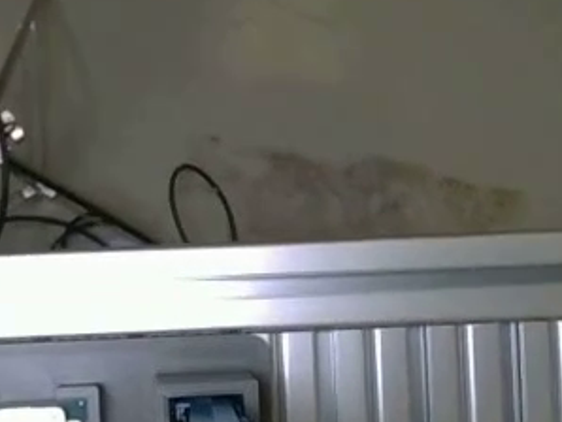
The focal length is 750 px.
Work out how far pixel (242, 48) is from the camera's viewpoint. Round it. about 1.21 meters
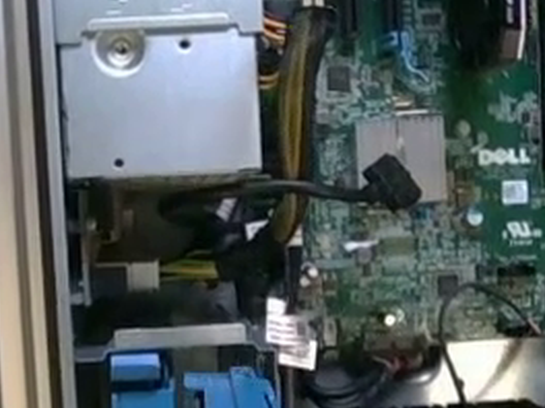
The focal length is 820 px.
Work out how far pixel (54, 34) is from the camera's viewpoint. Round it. about 0.26 meters
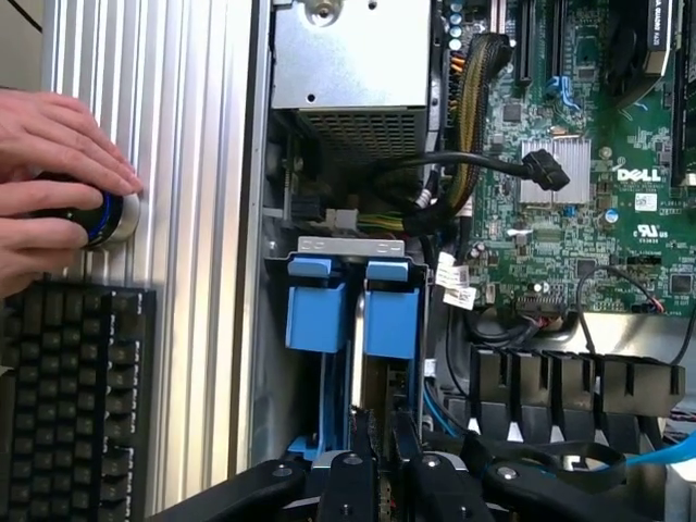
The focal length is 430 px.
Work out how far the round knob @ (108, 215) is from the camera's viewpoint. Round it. about 0.34 meters
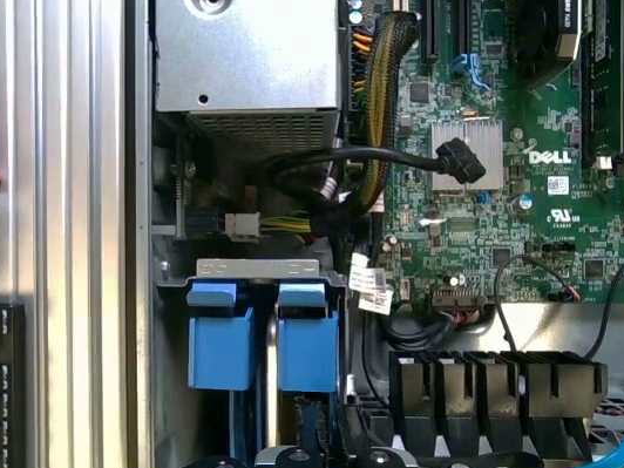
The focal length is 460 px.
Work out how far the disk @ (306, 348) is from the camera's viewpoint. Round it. about 0.16 meters
